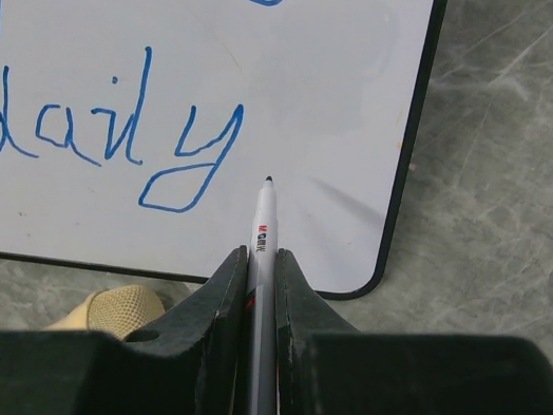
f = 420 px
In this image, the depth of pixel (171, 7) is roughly 188 millimeters.
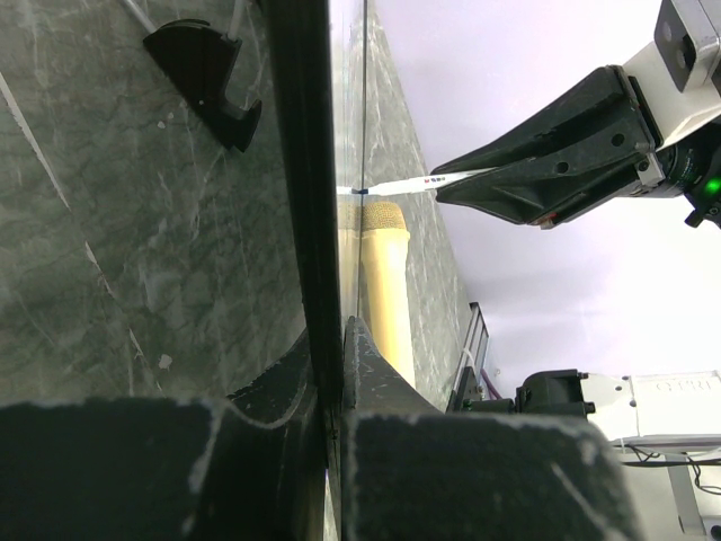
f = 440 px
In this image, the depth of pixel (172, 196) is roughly 225 millimeters.
